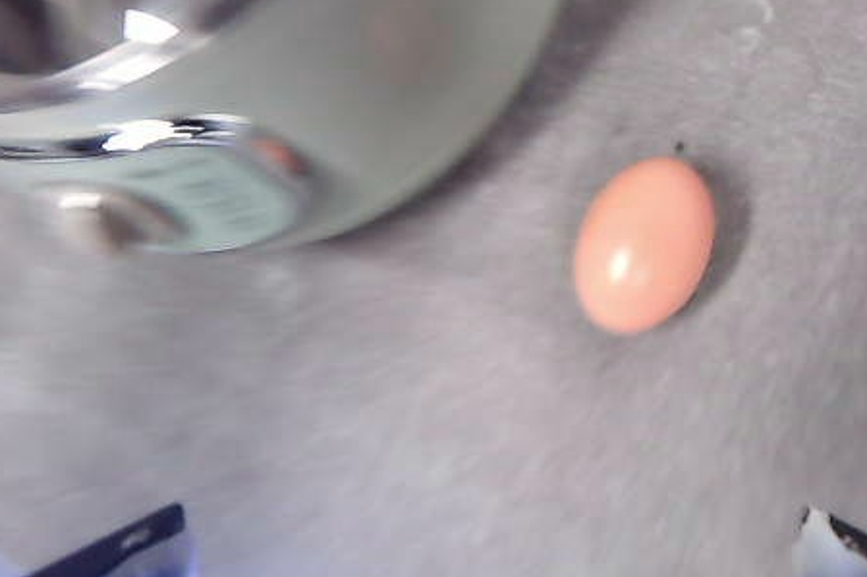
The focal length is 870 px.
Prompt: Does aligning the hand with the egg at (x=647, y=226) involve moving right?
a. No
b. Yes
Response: b

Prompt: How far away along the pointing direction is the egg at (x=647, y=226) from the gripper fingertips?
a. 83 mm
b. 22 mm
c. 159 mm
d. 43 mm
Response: c

